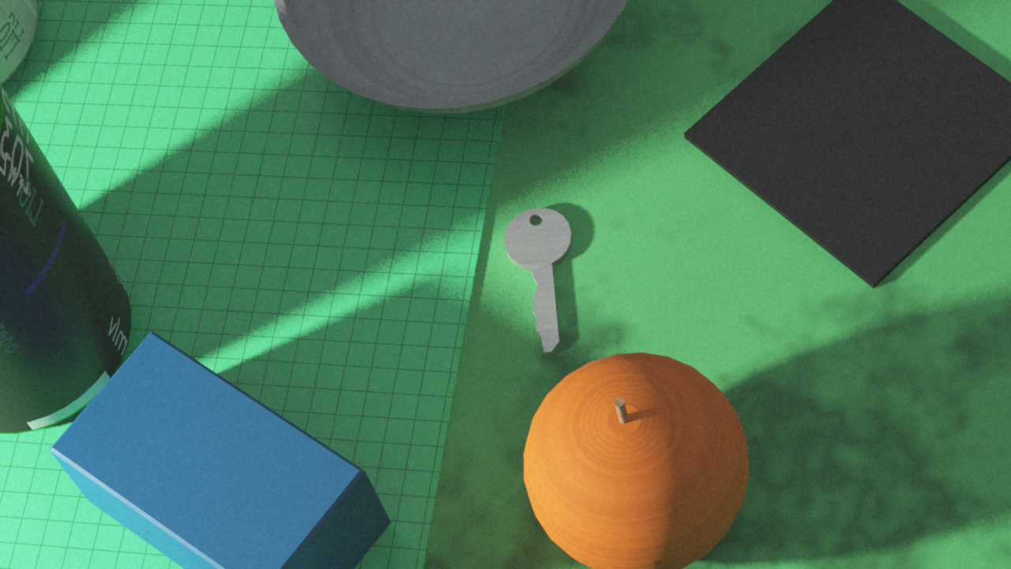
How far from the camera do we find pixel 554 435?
61.8cm

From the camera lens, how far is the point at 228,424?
0.65 m

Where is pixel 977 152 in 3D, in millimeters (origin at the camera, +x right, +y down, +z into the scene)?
(140, -39, 695)

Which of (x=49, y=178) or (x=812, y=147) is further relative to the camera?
(x=812, y=147)

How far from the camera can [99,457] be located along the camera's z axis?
65.1 centimetres

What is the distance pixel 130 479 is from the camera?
64.6 centimetres

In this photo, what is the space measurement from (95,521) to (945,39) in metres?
0.29

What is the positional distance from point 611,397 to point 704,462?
2.9 centimetres

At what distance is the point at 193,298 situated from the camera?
715 mm

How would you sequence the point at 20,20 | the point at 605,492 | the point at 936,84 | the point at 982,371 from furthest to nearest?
the point at 20,20
the point at 936,84
the point at 982,371
the point at 605,492

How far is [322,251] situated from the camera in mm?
716

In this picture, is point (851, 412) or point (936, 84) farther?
point (936, 84)

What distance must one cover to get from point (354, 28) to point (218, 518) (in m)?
0.18

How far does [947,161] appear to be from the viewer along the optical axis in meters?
0.69

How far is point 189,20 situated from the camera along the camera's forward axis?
76.7 cm

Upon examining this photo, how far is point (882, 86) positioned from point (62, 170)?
0.849ft

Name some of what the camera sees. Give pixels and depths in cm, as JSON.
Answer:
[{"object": "block", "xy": [216, 471], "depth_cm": 64.2}]

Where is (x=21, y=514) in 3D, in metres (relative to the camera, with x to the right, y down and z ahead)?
(-0.142, 0.067, 0.688)
